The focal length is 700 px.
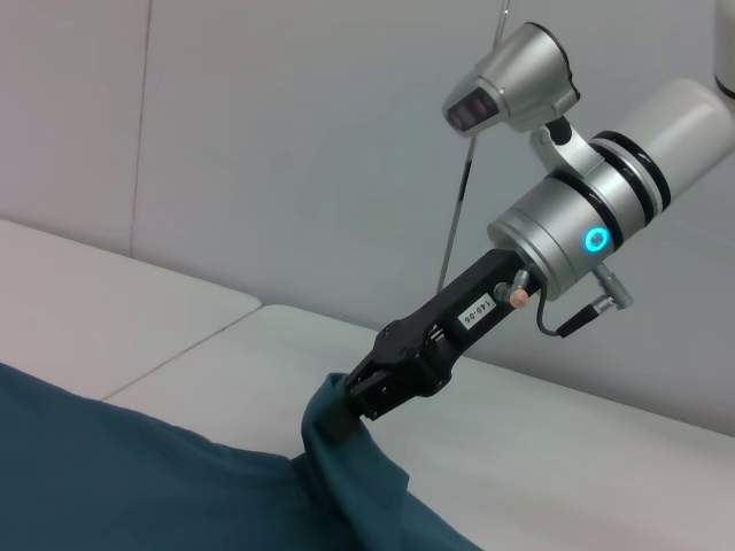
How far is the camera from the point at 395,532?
435 millimetres

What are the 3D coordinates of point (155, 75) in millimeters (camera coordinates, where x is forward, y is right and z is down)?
(802, -232, -234)

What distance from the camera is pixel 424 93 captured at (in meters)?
0.719

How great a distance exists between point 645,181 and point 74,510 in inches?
15.05

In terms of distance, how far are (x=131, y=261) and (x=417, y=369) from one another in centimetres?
55.8

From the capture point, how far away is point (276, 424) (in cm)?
55.4

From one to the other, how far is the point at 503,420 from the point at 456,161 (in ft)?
0.885

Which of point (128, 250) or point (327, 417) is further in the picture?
point (128, 250)

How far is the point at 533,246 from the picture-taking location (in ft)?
1.325

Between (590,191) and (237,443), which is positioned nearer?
(590,191)

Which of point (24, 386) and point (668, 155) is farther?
point (24, 386)

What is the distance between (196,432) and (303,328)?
24.7 centimetres

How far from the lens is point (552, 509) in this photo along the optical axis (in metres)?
0.511

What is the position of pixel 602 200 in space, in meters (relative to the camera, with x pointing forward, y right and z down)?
(0.402, 0.139, -0.046)

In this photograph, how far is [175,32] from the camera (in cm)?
78.1

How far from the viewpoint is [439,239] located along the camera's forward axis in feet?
2.476

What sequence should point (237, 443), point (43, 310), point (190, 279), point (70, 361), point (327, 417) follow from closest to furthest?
1. point (327, 417)
2. point (237, 443)
3. point (70, 361)
4. point (43, 310)
5. point (190, 279)

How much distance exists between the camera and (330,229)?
0.788m

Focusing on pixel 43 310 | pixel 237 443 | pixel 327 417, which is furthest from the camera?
pixel 43 310

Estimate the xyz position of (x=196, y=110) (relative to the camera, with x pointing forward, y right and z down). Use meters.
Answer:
(0.798, -0.185, -0.193)

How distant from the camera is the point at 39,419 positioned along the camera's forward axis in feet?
1.613

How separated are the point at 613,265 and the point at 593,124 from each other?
14.2 cm

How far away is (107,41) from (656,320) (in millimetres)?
673
